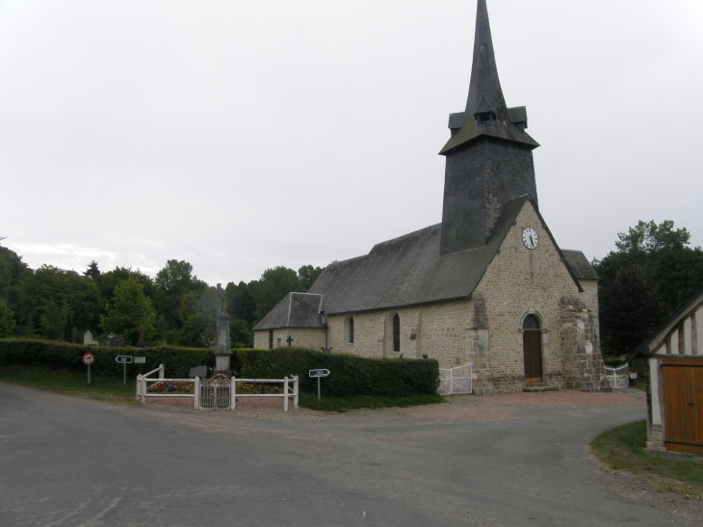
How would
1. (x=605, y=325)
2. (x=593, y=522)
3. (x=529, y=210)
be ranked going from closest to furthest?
1. (x=593, y=522)
2. (x=529, y=210)
3. (x=605, y=325)

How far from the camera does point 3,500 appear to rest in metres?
6.27

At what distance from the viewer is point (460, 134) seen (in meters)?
25.7

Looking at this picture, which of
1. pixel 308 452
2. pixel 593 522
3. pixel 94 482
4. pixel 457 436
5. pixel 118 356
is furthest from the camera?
pixel 118 356

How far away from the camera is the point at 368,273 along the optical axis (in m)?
31.6

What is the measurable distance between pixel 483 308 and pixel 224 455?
14.1 m

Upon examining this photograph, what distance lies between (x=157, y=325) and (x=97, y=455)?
5089 cm

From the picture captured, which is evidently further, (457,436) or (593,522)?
(457,436)

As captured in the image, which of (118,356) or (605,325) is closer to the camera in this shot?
(118,356)

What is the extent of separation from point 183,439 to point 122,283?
41.7 meters

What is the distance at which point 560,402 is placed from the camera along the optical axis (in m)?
18.8

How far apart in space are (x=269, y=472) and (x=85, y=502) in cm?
244

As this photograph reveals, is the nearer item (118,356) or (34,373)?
(118,356)

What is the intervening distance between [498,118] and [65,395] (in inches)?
821

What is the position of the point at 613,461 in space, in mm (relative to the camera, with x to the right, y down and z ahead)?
(4243, 3192, 8945)

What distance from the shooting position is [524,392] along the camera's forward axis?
70.5ft

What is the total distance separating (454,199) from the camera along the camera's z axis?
1008 inches

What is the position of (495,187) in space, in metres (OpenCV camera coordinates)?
(6.20, -3.28, 23.84)

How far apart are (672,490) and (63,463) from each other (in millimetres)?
8568

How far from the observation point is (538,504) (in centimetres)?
652

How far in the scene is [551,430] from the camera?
41.7ft

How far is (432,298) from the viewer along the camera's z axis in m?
22.8

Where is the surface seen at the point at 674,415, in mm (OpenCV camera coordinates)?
(5626, 2649, 9633)
